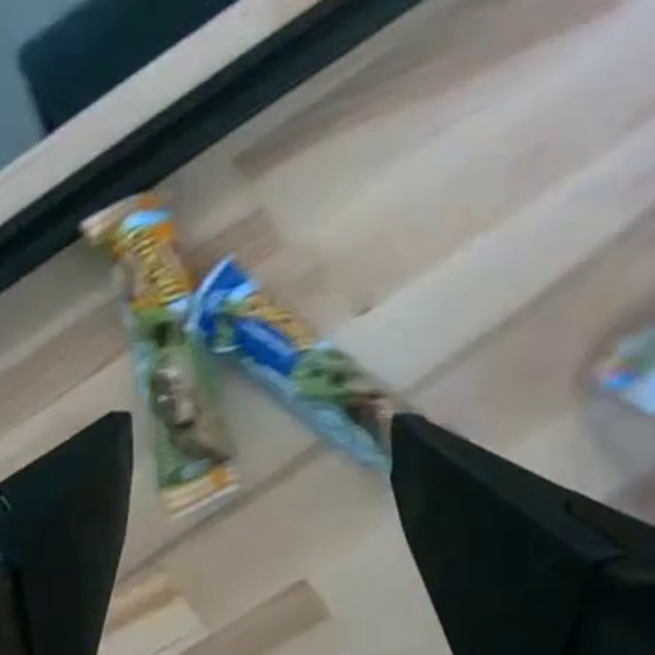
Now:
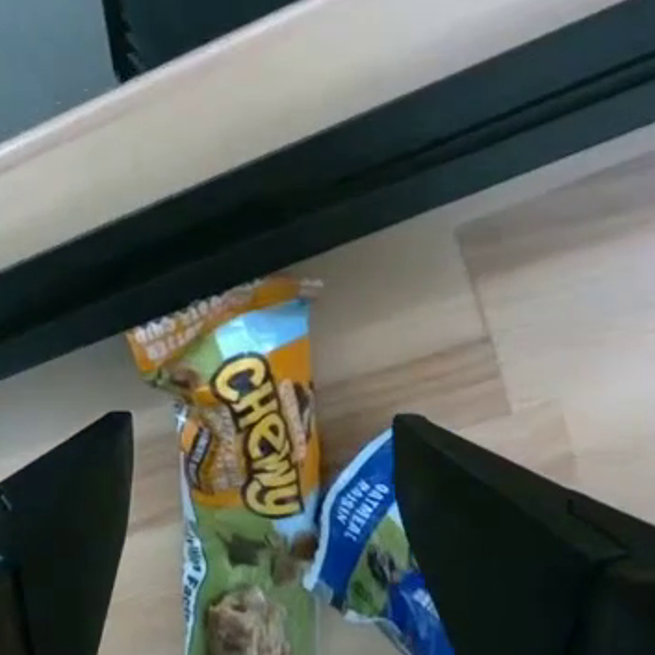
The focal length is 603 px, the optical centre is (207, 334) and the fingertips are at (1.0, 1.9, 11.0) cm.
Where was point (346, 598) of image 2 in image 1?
[213, 338]
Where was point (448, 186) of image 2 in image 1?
[211, 129]
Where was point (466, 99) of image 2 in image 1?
[207, 89]
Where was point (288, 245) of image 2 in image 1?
[147, 174]
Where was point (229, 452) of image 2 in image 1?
[139, 273]
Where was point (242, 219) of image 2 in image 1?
[124, 167]
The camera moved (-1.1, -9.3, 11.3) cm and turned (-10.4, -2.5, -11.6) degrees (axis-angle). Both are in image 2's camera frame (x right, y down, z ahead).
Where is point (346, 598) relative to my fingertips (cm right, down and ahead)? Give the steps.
Same point in image 1: (213, 338)
Lens distortion: small
With the camera's turn undone = (213, 338) rotated by (10.4, 2.5, 11.6) degrees = (250, 232)
Parallax in y = 232 - 598 = -366 px
Pixels from centre = 232 - 334 = -102 px
Depth = (focal length × move down - pixels from centre × move ahead) / parallax = (603 × (-9.3) - (-102) × 11.3) / (-366) = (-5607.9 - (-1152.6)) / (-366) = -4455.3 / (-366) = 12.2 cm
Right of the camera = (x - centre x) × depth / focal length = (346 - 207) × 12.2 / 603 = 2.8 cm
Down from the camera = (y - centre y) × depth / focal length = (598 - 334) × 12.2 / 603 = 5.3 cm
From the fingertips = (right, down, depth) - fingertips = (2.8, 5.3, 12.2) - (1.0, 1.9, 11.0) = (1.8, 3.4, 1.2) cm
Would the fingertips close on that exact spot? no
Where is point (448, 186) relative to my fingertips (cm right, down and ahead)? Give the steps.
Same point in image 1: (211, 129)
Lens distortion: small
With the camera's turn undone = (211, 129) rotated by (10.4, 2.5, 11.6) degrees = (295, 6)
Parallax in y = 6 - 186 = -180 px
Pixels from centre = 6 - 334 = -328 px
Depth = (focal length × move down - pixels from centre × move ahead) / parallax = (603 × (-9.3) - (-328) × 11.3) / (-180) = (-5607.9 - (-3706.4)) / (-180) = -1901.5 / (-180) = 10.6 cm
Right of the camera = (x - centre x) × depth / focal length = (448 - 207) × 10.6 / 603 = 4.2 cm
Down from the camera = (y - centre y) × depth / focal length = (186 - 334) × 10.6 / 603 = -2.6 cm
From the fingertips = (right, down, depth) - fingertips = (4.2, -2.6, 10.6) - (1.0, 1.9, 11.0) = (3.2, -4.5, -0.4) cm
Would the fingertips close on that exact spot? no
